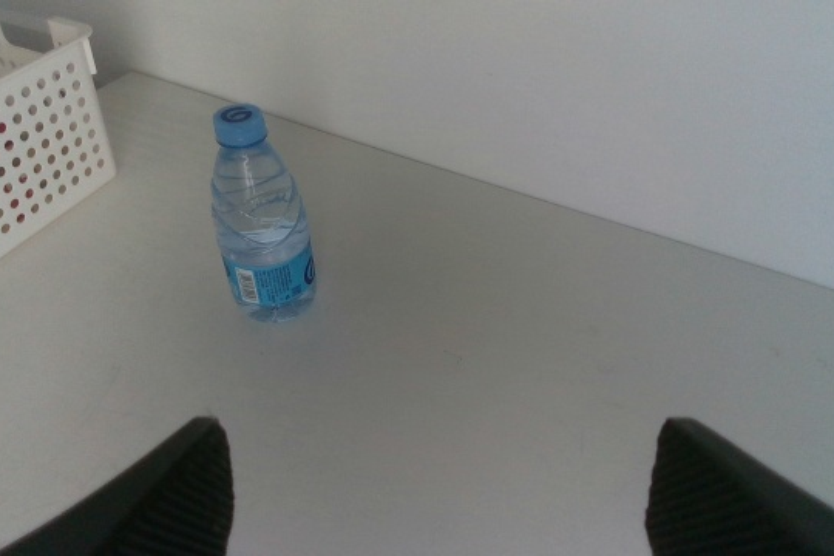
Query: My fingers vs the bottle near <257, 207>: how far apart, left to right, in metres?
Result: Left 0.106 m
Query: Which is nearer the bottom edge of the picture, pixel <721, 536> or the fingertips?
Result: Pixel <721, 536>
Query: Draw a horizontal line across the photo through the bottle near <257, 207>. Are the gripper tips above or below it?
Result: Below
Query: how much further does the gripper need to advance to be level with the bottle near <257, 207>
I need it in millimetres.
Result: Approximately 351 mm
